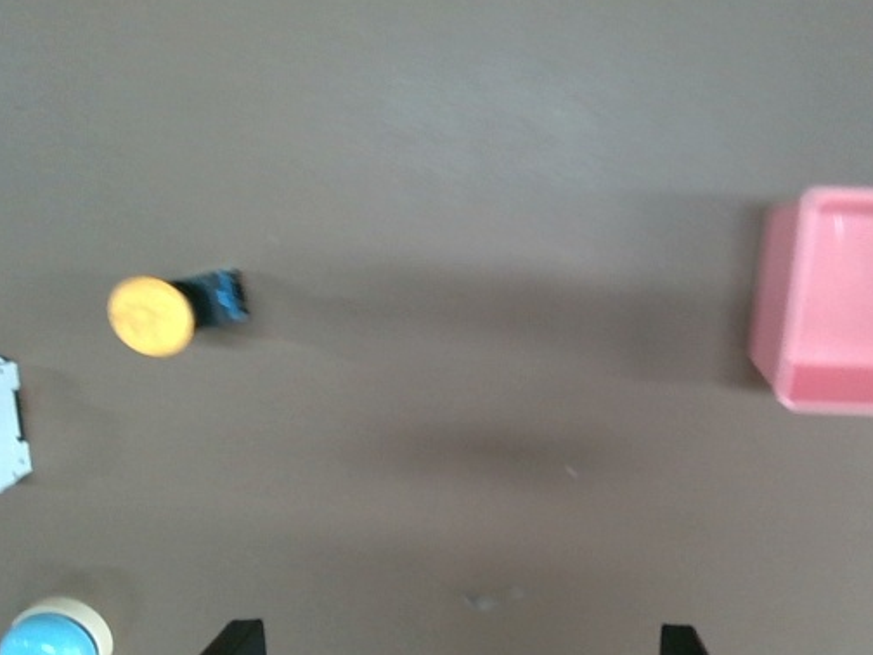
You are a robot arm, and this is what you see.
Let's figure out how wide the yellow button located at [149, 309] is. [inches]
approximately 1.6 in
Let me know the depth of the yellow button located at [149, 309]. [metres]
approximately 0.325 m
